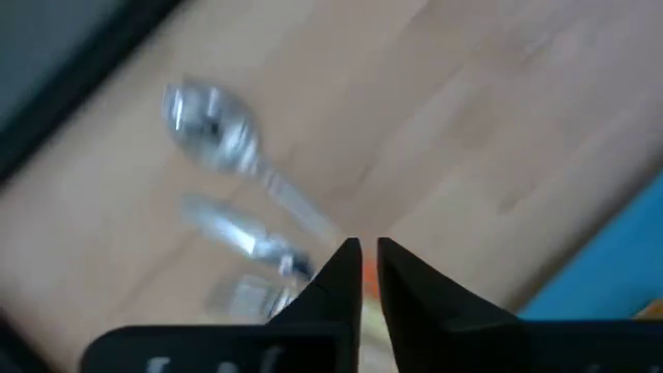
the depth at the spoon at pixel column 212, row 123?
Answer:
It's 22.6 cm away.
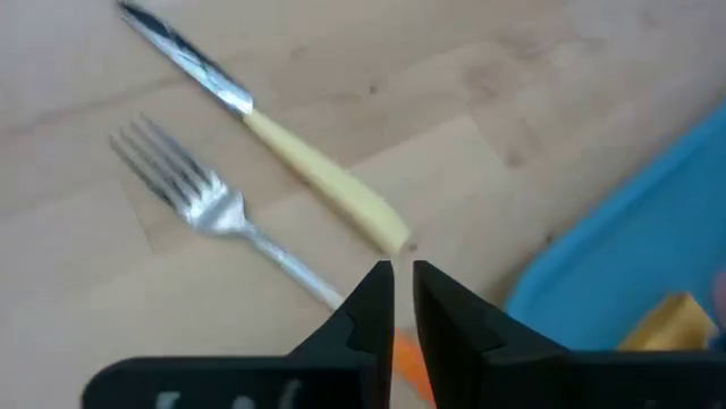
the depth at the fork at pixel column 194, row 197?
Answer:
It's 17.5 cm away.
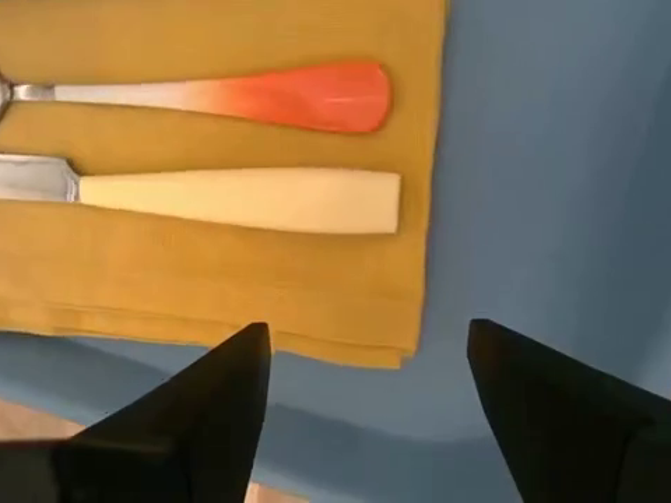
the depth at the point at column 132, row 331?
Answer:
It's 15.7 cm away.
